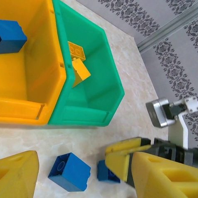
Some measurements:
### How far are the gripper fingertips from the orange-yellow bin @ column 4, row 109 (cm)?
10.9

